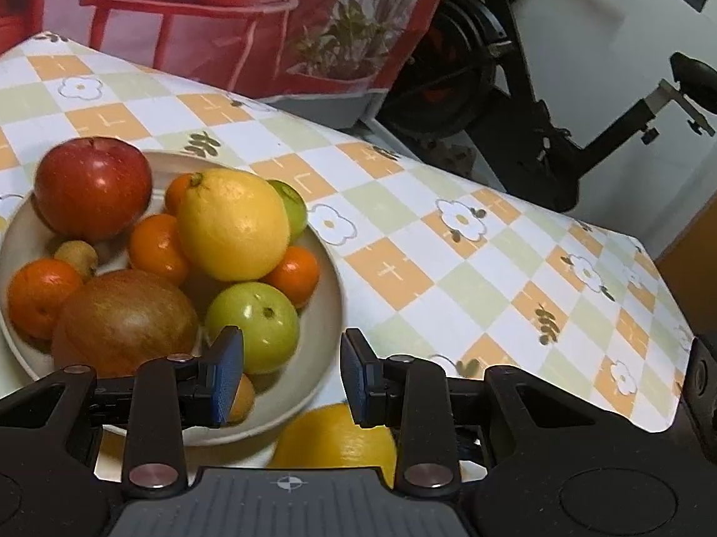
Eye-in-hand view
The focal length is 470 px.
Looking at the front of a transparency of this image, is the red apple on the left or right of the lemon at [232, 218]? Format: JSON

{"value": "left"}

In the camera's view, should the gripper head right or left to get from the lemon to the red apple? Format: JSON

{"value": "left"}

